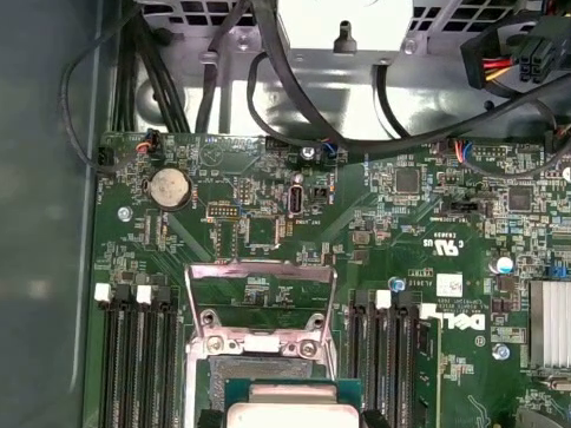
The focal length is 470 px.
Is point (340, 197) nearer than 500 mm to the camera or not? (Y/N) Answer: Y
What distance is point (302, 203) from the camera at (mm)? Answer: around 241 mm
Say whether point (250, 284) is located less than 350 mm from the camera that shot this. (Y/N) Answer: Y
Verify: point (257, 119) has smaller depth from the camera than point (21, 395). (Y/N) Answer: N
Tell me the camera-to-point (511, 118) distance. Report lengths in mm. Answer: around 263 mm
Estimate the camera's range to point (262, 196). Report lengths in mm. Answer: around 244 mm
